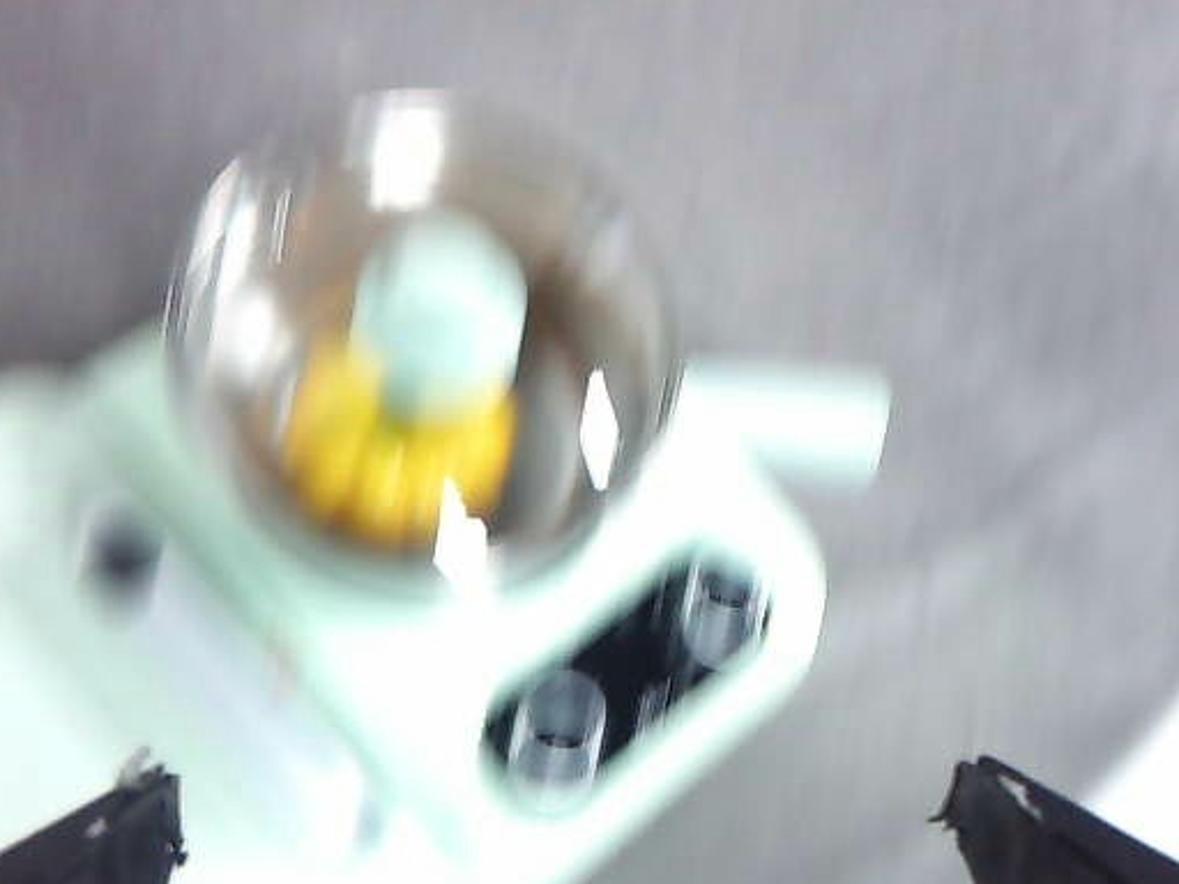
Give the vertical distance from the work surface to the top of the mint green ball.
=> about 7.4 inches
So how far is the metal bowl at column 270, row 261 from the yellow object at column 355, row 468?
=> about 2.7 inches
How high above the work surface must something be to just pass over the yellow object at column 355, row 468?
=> about 6.0 inches
